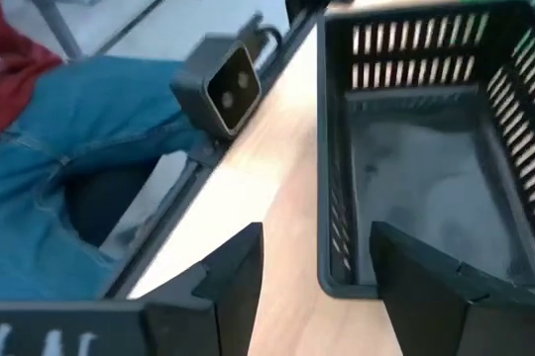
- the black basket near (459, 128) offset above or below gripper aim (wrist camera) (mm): up by 18
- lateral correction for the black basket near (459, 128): right
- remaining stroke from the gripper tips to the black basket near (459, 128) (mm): 95
